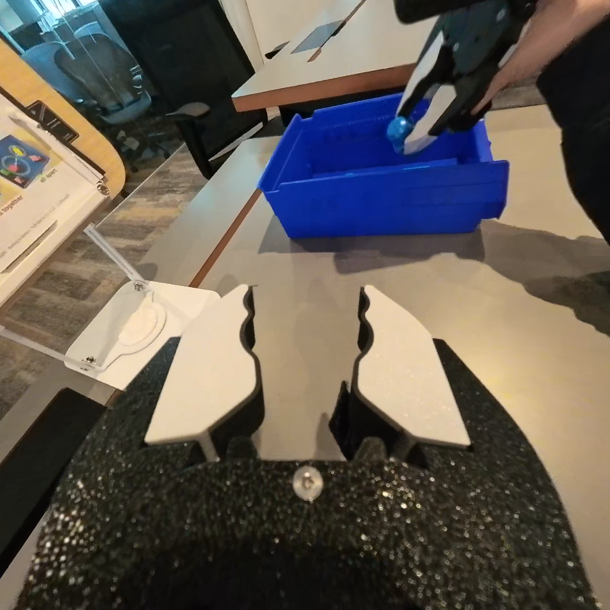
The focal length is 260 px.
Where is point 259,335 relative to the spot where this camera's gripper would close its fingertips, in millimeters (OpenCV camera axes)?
(-60, 48, 188)

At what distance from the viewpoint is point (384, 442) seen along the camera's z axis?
68 millimetres

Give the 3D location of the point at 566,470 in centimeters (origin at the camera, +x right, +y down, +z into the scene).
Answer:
(19.8, 12.5, 19.3)

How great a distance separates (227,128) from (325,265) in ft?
3.916

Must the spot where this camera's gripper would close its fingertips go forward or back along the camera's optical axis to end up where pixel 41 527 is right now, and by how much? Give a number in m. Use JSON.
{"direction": "forward", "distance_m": 0.119}

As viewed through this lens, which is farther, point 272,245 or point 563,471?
point 272,245

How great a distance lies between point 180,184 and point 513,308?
258.8 cm

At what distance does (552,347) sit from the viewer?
0.795ft

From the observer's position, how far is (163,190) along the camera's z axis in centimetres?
226.0

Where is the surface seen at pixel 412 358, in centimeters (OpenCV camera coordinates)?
(3.5, 1.8, 8.3)

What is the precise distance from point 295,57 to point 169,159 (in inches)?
99.30

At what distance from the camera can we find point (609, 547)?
16.9cm

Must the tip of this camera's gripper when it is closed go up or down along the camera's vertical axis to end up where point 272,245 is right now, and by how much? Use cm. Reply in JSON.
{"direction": "up", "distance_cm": 9.0}

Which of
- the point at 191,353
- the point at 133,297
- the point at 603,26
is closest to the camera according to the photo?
the point at 191,353

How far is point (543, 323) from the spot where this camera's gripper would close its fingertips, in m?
0.264

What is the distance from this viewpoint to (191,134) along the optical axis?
992 mm

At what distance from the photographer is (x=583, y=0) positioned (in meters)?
0.189

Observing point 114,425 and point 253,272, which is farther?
point 253,272

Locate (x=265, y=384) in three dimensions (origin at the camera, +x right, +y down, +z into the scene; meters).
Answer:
(-0.045, 0.091, 0.292)

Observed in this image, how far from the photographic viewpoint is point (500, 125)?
45.4 cm

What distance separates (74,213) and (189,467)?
1.102 ft

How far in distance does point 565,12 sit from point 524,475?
0.332 m

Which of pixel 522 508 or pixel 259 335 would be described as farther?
pixel 259 335

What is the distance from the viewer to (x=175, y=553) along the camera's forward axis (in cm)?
4.1

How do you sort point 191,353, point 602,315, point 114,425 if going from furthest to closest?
point 602,315 → point 191,353 → point 114,425

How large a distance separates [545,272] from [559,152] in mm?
243

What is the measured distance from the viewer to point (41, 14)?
11.609 feet
